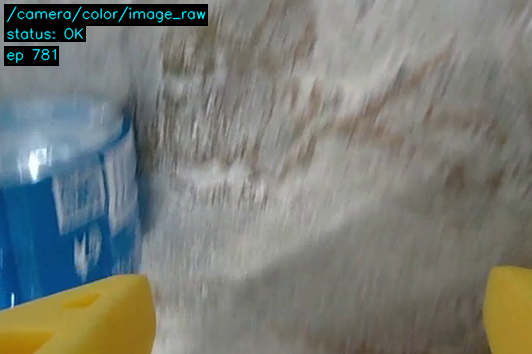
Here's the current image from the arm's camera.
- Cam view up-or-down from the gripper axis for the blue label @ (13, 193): Up.
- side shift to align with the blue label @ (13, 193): Left by 6.1cm.
